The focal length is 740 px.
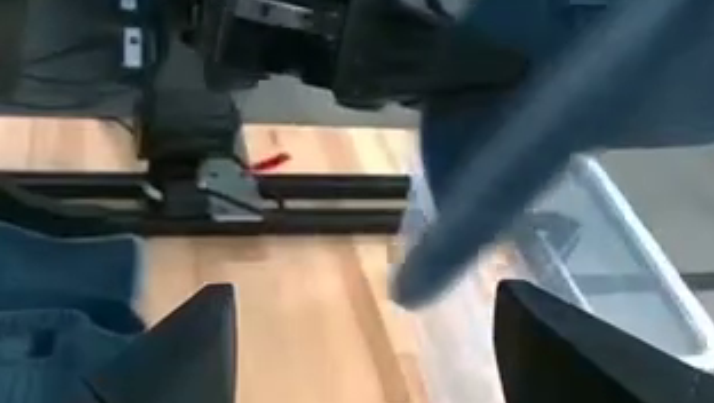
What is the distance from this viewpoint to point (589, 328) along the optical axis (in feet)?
0.29

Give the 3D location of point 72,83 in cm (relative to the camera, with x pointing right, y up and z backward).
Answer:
(-74.4, 30.7, -189.7)

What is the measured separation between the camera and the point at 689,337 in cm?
55.5

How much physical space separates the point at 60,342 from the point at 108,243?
4.16 inches

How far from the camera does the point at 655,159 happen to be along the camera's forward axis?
2.78 meters

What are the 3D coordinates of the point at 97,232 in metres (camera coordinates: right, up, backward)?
(-0.240, -0.028, -0.675)

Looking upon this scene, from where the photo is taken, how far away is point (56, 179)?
0.69 meters

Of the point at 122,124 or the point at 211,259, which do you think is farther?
the point at 122,124

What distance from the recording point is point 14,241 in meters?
0.63

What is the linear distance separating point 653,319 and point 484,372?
15.0cm

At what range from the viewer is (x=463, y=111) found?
1.002ft

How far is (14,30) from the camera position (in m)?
2.02

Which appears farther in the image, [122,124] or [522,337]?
[122,124]

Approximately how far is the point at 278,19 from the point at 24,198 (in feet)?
1.40

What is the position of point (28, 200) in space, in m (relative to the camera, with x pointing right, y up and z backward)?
(-0.291, 0.001, -0.641)

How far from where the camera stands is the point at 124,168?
2.469 feet

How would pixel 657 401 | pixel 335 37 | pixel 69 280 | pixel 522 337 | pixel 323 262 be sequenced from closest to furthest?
pixel 657 401 < pixel 522 337 < pixel 335 37 < pixel 69 280 < pixel 323 262

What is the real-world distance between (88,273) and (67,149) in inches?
7.51

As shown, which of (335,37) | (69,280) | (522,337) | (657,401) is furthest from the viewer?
(69,280)

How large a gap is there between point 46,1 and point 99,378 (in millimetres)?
2385

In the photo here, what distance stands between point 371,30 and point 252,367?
0.38 m

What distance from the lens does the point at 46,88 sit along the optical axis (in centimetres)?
185.4

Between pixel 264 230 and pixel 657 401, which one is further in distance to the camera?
pixel 264 230
